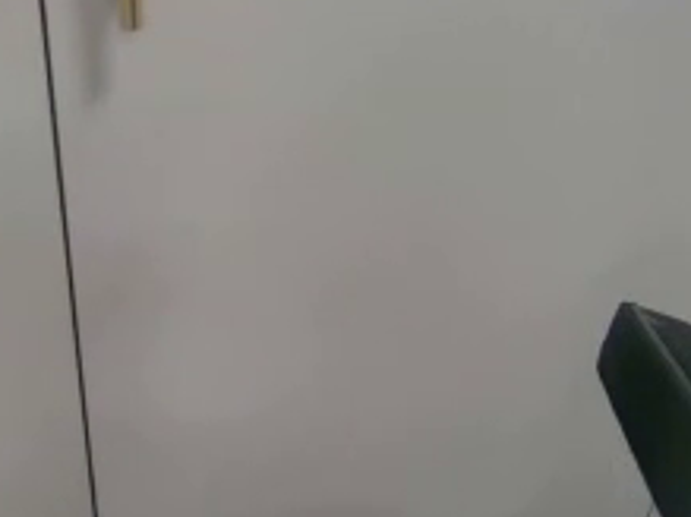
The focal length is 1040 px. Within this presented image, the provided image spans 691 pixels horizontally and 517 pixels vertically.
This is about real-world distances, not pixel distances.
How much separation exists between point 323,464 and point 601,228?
230mm

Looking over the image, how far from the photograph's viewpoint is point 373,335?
64.7 cm

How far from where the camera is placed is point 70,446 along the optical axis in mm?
639

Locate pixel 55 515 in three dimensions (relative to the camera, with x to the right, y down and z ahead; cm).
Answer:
(-19.5, 17.4, 67.0)

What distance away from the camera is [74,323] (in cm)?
59.0

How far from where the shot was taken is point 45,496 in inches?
25.83

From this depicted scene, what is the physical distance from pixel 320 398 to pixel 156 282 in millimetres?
144

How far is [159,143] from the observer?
1.774 ft

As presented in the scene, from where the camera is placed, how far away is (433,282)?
63.6 centimetres

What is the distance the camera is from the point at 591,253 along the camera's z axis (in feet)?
2.141

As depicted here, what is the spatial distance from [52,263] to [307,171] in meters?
0.149

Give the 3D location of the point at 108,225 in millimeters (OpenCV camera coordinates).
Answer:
(-128, -18, 558)

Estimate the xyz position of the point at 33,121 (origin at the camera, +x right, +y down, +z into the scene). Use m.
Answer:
(-0.157, -0.070, 0.516)

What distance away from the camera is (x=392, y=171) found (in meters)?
0.587

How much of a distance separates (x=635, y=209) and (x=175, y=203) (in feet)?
0.879

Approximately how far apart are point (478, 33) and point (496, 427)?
0.923ft

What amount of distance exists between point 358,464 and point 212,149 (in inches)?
10.46

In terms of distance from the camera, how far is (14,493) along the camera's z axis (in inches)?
25.56
